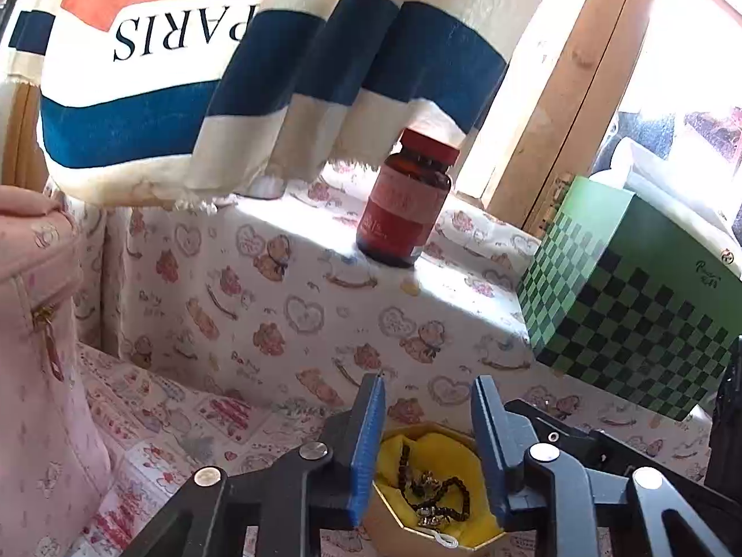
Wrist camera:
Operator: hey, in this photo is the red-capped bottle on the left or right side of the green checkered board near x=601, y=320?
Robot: Left.
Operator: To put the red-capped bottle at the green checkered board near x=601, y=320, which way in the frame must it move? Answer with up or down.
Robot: Down.
